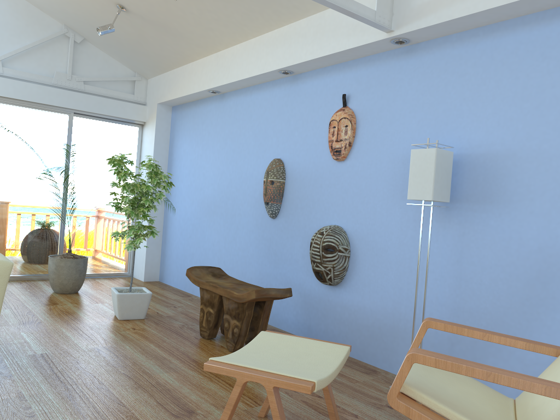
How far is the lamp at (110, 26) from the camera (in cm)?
472.6
